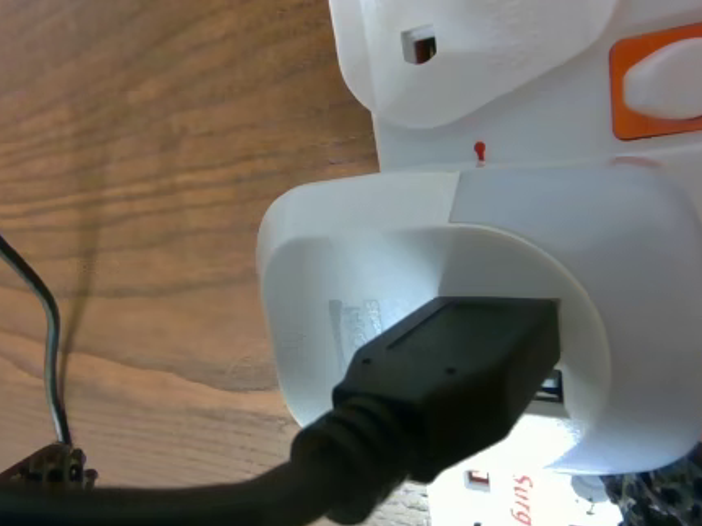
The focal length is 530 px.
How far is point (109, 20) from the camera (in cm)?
16.9
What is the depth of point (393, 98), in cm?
9.9
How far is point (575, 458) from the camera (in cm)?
7.0
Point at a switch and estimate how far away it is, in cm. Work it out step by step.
Location: (696, 74)
Edges: (690, 38), (690, 118)
Span in pixels = 118 - 38 = 80 px
Physical span ≈ 1.2 cm
Depth = focal length * physical span / span in pixels = 530 * 1.2 / 80 = 8.0 cm
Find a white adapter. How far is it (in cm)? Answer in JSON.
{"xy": [388, 240], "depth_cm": 7.3}
